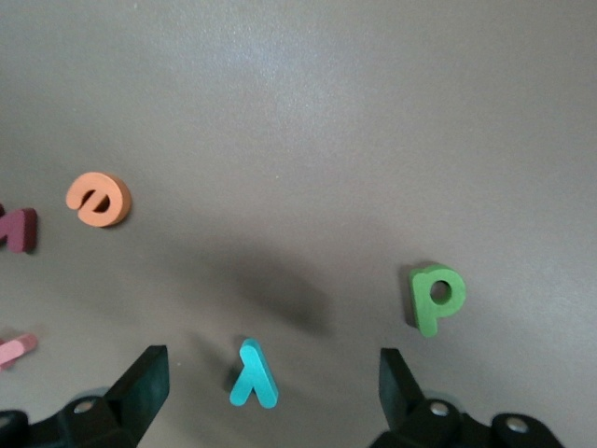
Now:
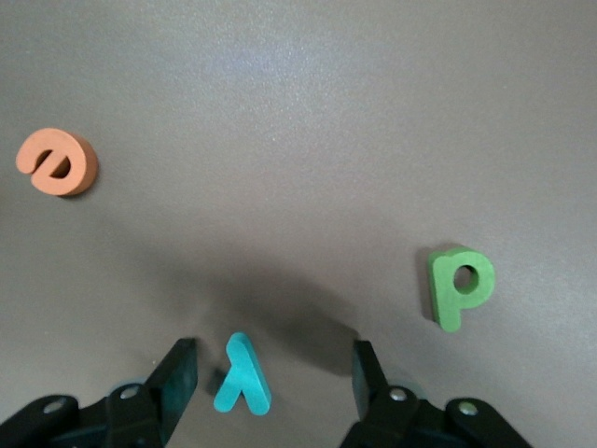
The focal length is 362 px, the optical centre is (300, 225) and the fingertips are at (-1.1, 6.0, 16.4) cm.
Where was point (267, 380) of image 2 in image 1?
[275, 378]
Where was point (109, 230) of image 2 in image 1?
[141, 253]
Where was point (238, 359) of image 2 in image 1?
[249, 361]
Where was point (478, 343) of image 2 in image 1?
[454, 345]
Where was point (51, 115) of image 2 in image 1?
[93, 160]
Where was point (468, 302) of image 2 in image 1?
[443, 312]
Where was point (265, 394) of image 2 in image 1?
[273, 390]
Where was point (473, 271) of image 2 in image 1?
[447, 285]
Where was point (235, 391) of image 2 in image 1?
[247, 388]
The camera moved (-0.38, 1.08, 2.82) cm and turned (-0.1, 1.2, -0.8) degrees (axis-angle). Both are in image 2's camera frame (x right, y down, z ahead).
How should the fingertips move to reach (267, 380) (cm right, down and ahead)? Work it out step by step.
Same point in image 1: (275, 378)
Lens distortion: small
Corrected for the turn = (275, 378) rotated by (0.1, -1.2, 0.8) degrees = (265, 377)
Disparity in y = 377 - 380 = -3 px, too small to triangulate
Depth ~ 15.8 cm
Right of the camera = (x - centre x) * depth / focal length = (267 - 300) * 15.8 / 362 = -1.4 cm
Down from the camera = (y - centre y) * depth / focal length = (380 - 225) * 15.8 / 362 = 6.8 cm
From the fingertips = (right, down, depth) - fingertips = (-1.4, 6.8, 15.8) - (-1.1, 6.0, 16.4) = (-0.3, 0.8, -0.6) cm
Would the fingertips close on that exact spot? yes
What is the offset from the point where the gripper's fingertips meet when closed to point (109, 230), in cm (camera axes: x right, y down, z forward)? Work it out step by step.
Same point in image 1: (141, 253)
Lens distortion: small
Corrected for the turn = (141, 253) rotated by (0.1, -1.2, 0.8) degrees = (132, 250)
Disparity in x = 132 - 109 = 23 px
Pixels from centre = 132 - 300 = -168 px
Depth = (focal length * move right - pixels from centre * move ahead) / disparity = (362 * (-0.38) - (-168) * 2.82) / 23 = (-137.56 - (-473.76)) / 23 = 336.2 / 23 = 14.6 cm
Right of the camera = (x - centre x) * depth / focal length = (109 - 300) * 14.6 / 362 = -7.7 cm
Down from the camera = (y - centre y) * depth / focal length = (230 - 225) * 14.6 / 362 = 0.2 cm
From the fingertips = (right, down, depth) - fingertips = (-7.7, 0.2, 14.6) - (-1.1, 6.0, 16.4) = (-6.6, -5.8, -1.8) cm
Would the fingertips close on that exact spot? no
